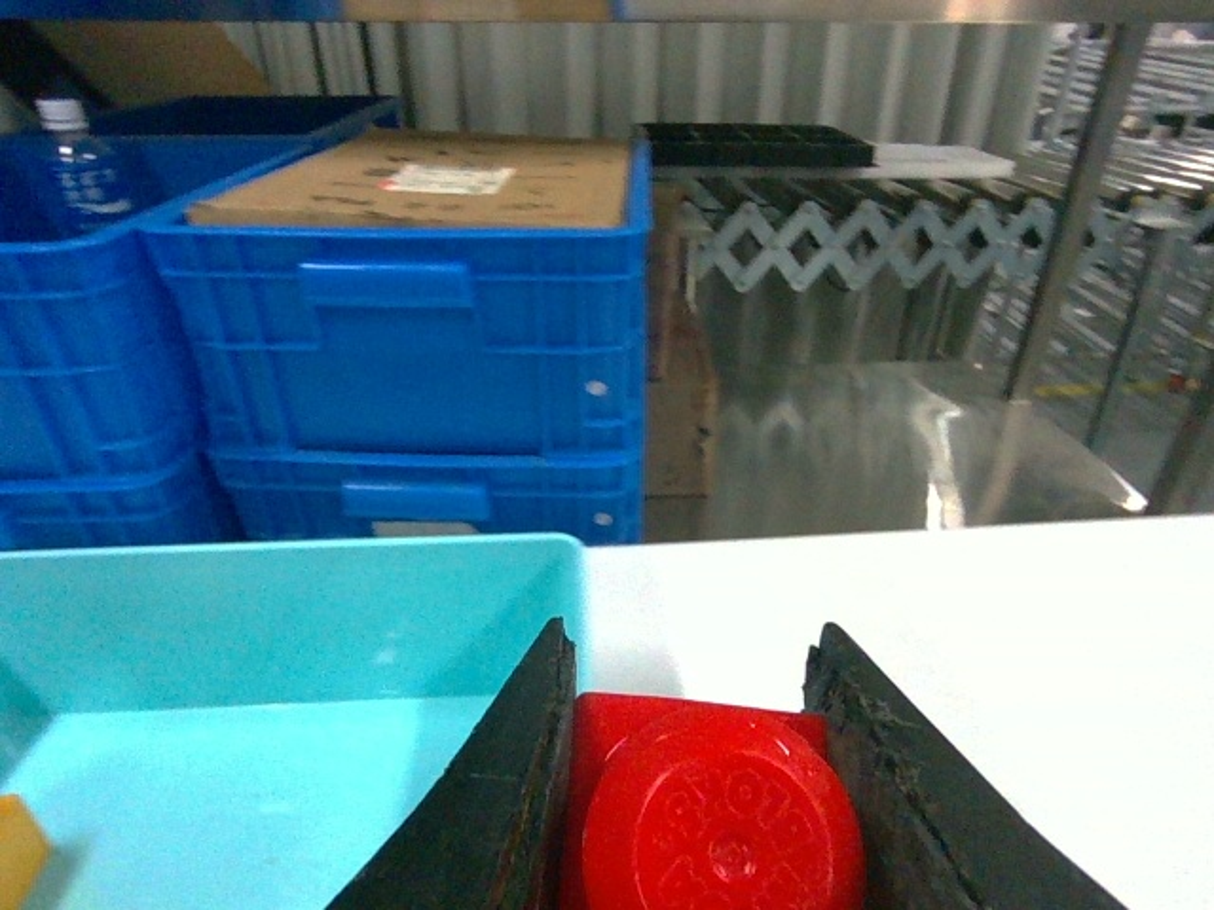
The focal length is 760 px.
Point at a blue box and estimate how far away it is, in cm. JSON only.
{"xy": [344, 340], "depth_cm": 50.0}
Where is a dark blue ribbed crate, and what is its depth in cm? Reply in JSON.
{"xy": [289, 493], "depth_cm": 56.0}
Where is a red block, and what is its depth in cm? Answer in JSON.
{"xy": [706, 806], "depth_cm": 7.0}
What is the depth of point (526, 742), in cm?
7.4
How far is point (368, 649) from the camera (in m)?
0.39
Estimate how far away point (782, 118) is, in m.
1.70
